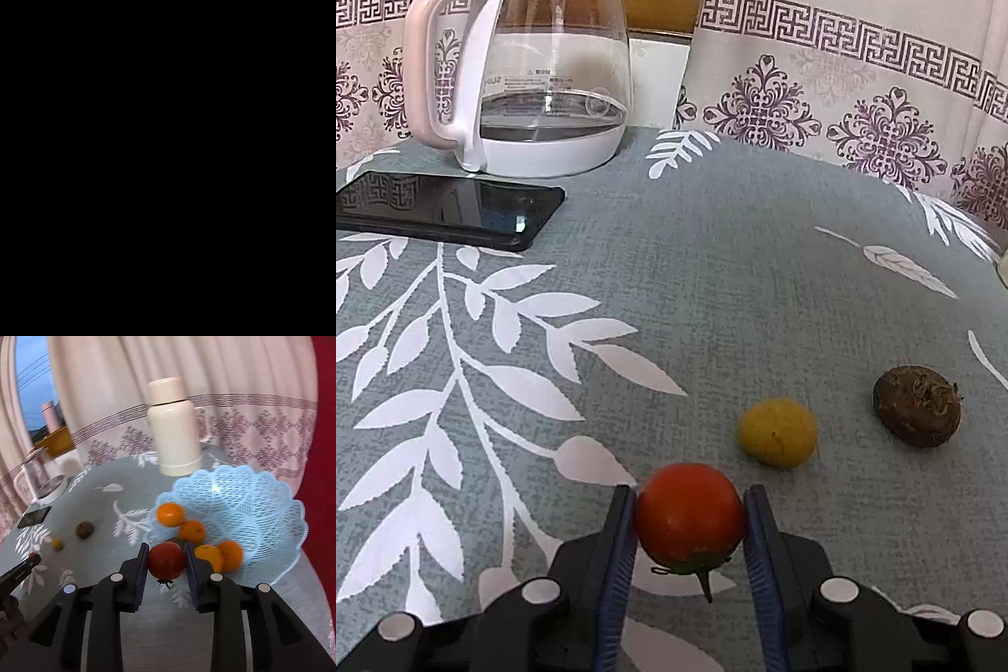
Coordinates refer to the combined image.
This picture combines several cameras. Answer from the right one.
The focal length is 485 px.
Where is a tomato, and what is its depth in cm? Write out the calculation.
Location: (690, 514)
Edge pixels: (639, 494), (736, 548)
Size in the image = sqrt((736 - 639)**2 + (548 - 494)**2) = 111 px
Physical size ~ 2.7 cm
Depth = focal length * physical size / size in the image = 485 * 2.7 / 111 = 11.8 cm
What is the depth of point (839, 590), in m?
0.078
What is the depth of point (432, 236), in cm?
24.1
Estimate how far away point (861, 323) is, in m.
0.251
